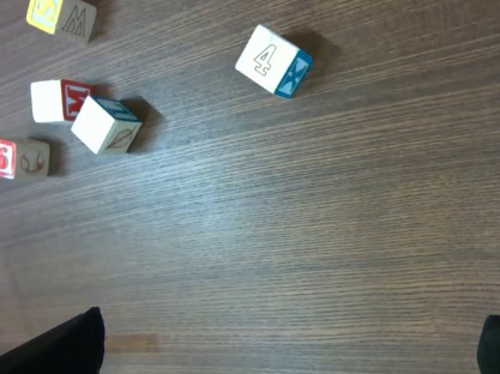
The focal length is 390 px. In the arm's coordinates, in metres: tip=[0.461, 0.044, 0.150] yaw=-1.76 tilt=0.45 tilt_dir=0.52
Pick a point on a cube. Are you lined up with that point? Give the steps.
Cube: at (107, 125)
Where the gripper would land: (367, 223)
Error right in the picture: about -0.177 m
Error up in the picture: about 0.063 m
Picture right, in the arm's axes = (cos(yaw), sin(yaw)) = (cos(-1.76), sin(-1.76)) = (-0.188, -0.982)
Picture up, in the arm's axes = (-sin(yaw), cos(yaw)) = (0.982, -0.188)
Move = error right * picture right + error up * picture up = -0.177 * (-0.188, -0.982) + 0.063 * (0.982, -0.188) = (0.095, 0.162) m
Target = tip + move = (0.461, 0.044) + (0.095, 0.162) = (0.556, 0.206) m
Distance to move = sqrt(0.095^2 + 0.162^2) = 0.188 m
Lined up (within 0.02 m)? 0.188 >= 0.02, so no
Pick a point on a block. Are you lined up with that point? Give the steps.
Block: at (275, 64)
Where the gripper would land: (367, 223)
Error right in the picture: about -0.052 m
Error up in the picture: about 0.096 m
Picture right, in the arm's axes = (cos(yaw), sin(yaw)) = (cos(-1.76), sin(-1.76)) = (-0.188, -0.982)
Picture up, in the arm's axes = (-sin(yaw), cos(yaw)) = (0.982, -0.188)
Move = error right * picture right + error up * picture up = -0.052 * (-0.188, -0.982) + 0.096 * (0.982, -0.188) = (0.104, 0.033) m
Target = tip + move = (0.461, 0.044) + (0.104, 0.033) = (0.565, 0.077) m
Distance to move = sqrt(0.104^2 + 0.033^2) = 0.109 m
Lined up (within 0.02 m)? 0.109 >= 0.02, so no
